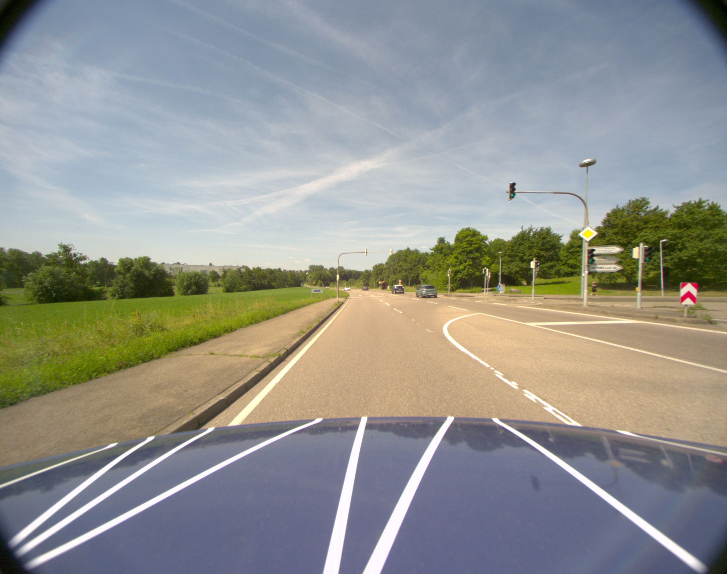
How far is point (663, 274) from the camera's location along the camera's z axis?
122 ft

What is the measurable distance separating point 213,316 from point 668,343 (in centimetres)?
1467

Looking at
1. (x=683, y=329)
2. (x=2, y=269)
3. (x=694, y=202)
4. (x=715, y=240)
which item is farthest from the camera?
(x=2, y=269)

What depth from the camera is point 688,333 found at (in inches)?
295

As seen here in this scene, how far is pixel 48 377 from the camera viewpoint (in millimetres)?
3948

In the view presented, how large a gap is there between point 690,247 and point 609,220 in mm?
9345

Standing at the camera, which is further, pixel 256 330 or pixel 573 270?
pixel 573 270

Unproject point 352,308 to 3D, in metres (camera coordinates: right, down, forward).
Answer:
(-0.91, 1.40, 19.02)

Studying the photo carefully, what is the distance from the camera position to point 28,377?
4256mm

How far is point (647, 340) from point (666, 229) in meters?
42.2

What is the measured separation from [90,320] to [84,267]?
6610cm

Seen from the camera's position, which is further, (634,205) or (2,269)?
(2,269)

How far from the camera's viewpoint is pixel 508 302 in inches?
793

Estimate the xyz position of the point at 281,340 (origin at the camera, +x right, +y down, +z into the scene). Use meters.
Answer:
(-2.42, 1.48, 7.40)

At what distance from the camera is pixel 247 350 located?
20.8 ft

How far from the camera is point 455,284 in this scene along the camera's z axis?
5162 cm

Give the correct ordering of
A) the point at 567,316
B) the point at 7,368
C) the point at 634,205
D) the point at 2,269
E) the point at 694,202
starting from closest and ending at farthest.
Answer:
the point at 7,368 < the point at 567,316 < the point at 694,202 < the point at 634,205 < the point at 2,269

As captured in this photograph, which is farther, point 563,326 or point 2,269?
point 2,269

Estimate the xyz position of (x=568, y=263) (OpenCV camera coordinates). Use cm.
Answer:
(4871, -627, 6117)

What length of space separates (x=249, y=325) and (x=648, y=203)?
51.5 metres

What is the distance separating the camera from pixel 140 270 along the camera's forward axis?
3075 inches

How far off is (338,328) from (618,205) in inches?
1929

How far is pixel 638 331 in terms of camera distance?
311 inches
